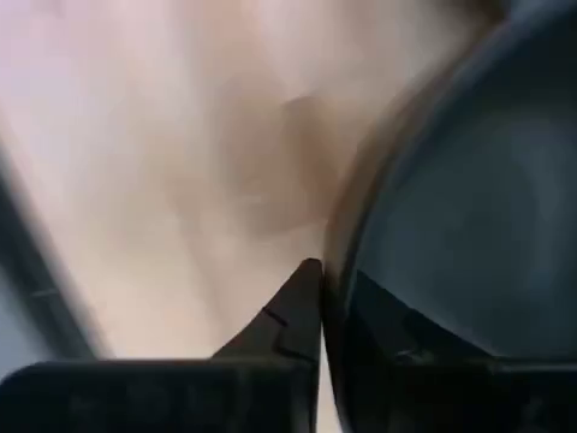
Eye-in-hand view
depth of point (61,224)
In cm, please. 14.9
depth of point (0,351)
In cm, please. 16.0
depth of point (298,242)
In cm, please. 16.6
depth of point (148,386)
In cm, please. 3.4
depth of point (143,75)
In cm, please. 13.9
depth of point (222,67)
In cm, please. 14.3
